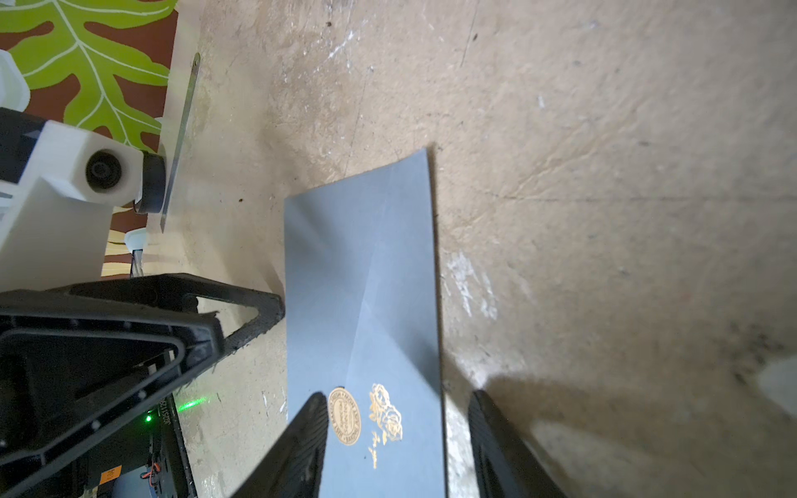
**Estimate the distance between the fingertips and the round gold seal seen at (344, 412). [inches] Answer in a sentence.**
The separation between the fingertips and the round gold seal seen at (344, 412) measures 2.3 in.

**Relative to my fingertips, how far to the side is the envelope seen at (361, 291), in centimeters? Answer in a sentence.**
Measured left/right from the fingertips, the envelope seen at (361, 291) sits 1.8 cm to the left.

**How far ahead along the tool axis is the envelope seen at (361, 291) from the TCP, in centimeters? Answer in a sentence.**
The fingertips would come level with the envelope seen at (361, 291) after a forward move of 4.9 cm.

